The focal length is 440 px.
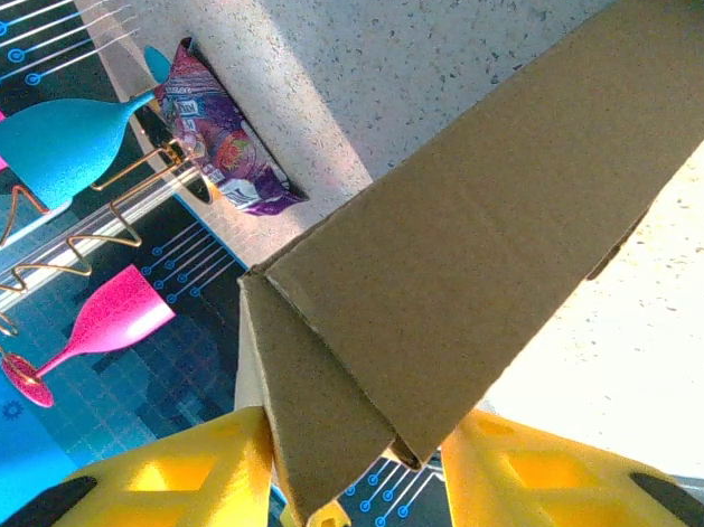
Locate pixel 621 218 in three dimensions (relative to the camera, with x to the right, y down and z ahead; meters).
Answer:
(0.059, -0.010, 0.095)

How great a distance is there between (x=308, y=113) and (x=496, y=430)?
262 millimetres

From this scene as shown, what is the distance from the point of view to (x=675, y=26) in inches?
4.57

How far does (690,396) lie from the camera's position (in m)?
0.21

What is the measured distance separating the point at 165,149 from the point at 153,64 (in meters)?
0.13

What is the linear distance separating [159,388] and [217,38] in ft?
2.04

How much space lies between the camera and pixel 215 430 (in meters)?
0.08

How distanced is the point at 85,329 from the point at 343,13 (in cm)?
46.5

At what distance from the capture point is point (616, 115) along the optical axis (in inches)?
4.06

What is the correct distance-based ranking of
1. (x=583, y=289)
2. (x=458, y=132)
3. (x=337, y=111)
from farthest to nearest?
(x=337, y=111)
(x=583, y=289)
(x=458, y=132)

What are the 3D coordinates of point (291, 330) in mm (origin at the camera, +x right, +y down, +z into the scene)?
(-10, 12, 76)

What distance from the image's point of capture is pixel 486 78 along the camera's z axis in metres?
0.18

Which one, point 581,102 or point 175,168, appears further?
point 175,168

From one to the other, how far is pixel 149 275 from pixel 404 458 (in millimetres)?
835

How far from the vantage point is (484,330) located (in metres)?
0.08

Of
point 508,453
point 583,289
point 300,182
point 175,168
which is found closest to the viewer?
point 508,453

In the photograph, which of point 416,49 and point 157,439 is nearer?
point 416,49

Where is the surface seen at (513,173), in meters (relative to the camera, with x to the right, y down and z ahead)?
(0.034, -0.019, 0.092)

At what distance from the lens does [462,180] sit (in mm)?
89

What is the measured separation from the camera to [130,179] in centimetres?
80.4

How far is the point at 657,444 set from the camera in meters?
0.26

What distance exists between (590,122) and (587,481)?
0.254 ft

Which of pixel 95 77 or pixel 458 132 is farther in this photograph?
pixel 95 77
